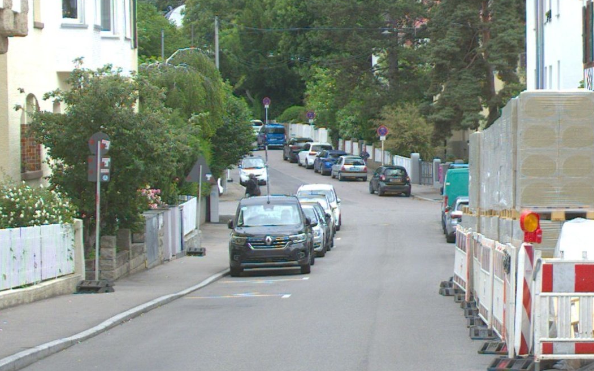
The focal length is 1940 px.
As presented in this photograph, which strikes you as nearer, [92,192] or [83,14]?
[92,192]

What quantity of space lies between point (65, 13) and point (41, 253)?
14.0m

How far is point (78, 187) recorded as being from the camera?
129ft

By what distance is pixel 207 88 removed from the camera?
68.0 metres

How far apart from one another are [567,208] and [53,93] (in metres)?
23.6

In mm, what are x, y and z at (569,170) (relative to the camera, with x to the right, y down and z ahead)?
(2870, -160, 20269)

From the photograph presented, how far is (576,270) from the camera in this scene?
57.0 feet

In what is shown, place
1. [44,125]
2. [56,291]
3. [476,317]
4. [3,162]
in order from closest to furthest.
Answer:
[476,317], [56,291], [3,162], [44,125]

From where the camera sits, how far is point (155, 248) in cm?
4340

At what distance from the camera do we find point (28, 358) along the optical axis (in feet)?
64.9

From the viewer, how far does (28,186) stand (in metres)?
39.6

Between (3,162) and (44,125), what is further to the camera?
(44,125)

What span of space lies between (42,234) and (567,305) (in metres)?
12.9

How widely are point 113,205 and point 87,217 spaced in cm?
54

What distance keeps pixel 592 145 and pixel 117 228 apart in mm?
16527

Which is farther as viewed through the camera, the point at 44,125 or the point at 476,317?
the point at 44,125

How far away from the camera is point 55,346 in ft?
71.3

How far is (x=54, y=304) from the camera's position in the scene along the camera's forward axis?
3073 cm

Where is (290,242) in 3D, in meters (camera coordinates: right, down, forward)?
(-0.13, 1.26, 42.99)

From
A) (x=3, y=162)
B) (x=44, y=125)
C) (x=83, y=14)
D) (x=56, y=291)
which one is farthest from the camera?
(x=83, y=14)

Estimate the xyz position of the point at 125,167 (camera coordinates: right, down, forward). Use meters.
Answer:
(-3.12, -0.32, 35.46)

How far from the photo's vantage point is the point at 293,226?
4293cm

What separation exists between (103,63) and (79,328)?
2078cm
